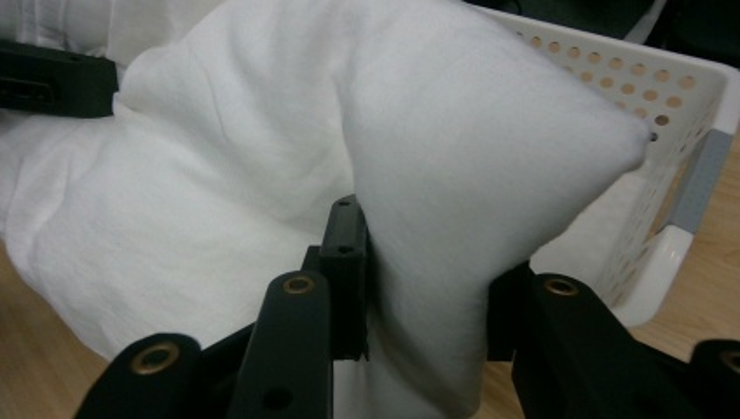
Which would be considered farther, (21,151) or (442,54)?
(21,151)

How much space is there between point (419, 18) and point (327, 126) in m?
0.035

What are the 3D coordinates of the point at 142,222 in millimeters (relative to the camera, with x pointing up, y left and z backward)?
(-4, 72, -119)

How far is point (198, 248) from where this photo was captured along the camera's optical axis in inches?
4.46

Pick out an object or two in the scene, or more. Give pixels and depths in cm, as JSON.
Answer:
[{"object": "pillow", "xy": [463, 201], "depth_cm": 7.1}, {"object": "basket", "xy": [688, 175], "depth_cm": 19.5}]

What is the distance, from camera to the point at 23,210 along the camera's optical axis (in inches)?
5.81

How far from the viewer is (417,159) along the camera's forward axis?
75mm

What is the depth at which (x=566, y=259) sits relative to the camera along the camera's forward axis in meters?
0.257

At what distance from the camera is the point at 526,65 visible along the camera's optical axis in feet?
0.222

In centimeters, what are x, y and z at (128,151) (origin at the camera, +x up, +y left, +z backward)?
(2.1, 8.8, -13.7)

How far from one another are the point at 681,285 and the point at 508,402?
0.137 m

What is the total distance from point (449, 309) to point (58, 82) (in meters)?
0.144

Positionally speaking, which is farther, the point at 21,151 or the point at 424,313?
the point at 21,151

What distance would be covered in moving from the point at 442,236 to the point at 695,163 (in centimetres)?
20.1

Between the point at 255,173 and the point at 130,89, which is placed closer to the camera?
the point at 255,173

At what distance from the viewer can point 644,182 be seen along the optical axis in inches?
11.23

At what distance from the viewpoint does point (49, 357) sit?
246mm

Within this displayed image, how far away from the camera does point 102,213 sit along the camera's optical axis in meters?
0.125
